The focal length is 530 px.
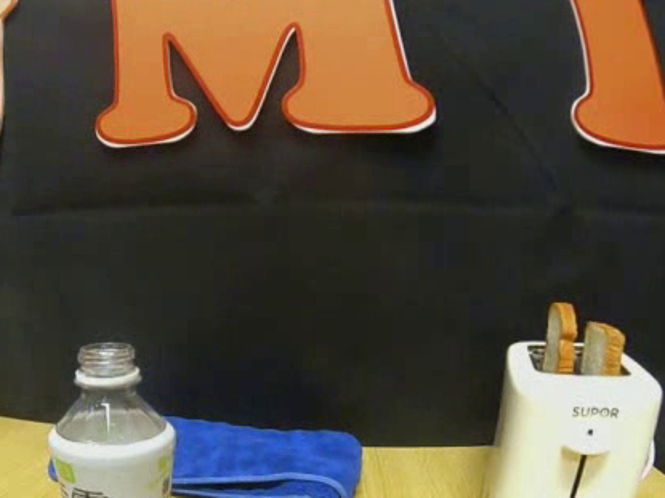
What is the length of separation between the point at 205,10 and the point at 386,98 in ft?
0.648

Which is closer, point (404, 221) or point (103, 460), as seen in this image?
point (103, 460)

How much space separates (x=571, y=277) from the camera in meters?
0.452

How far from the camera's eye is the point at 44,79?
1.530 ft

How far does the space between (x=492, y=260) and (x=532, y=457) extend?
213 millimetres

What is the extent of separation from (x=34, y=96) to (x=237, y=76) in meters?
0.229

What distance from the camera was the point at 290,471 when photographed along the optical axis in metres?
0.391

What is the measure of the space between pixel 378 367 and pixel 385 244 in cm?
13.3

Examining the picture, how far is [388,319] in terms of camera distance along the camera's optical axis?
18.69 inches

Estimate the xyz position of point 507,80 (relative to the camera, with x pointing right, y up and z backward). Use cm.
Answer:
(17.2, 17.6, -43.6)

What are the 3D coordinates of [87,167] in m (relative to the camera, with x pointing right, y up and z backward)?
(-0.242, 0.101, -0.474)

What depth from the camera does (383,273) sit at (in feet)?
1.536

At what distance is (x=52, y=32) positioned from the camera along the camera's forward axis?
18.25 inches

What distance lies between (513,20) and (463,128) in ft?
0.480

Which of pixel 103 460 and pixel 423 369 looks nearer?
pixel 103 460

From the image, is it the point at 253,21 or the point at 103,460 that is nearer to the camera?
the point at 103,460

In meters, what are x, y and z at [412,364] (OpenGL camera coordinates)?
(0.081, -0.121, -0.481)

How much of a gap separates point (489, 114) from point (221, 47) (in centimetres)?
25.3

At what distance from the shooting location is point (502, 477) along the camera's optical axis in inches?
12.29

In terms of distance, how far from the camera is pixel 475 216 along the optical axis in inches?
17.85

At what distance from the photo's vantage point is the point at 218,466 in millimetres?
402
